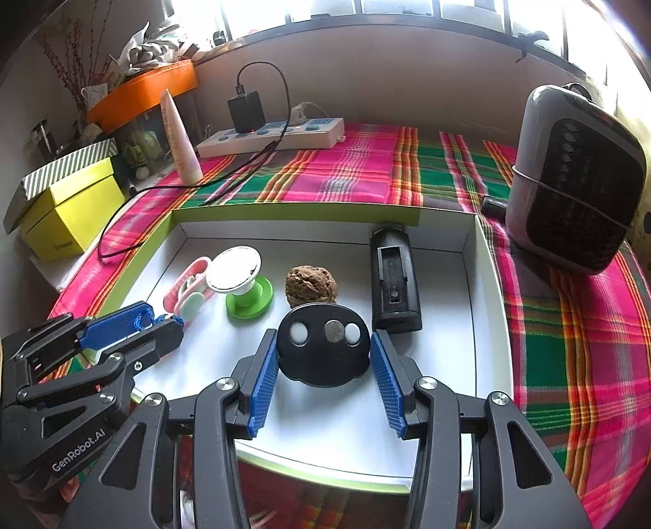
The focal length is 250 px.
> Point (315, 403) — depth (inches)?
4.4
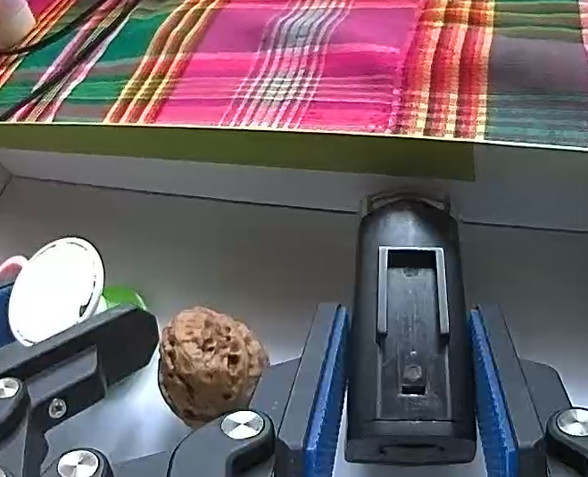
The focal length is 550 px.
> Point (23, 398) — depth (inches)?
4.1
